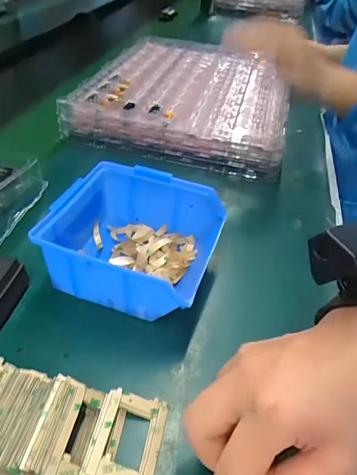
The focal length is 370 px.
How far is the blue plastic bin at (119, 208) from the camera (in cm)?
32.6
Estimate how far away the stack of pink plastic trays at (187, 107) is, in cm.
58.9
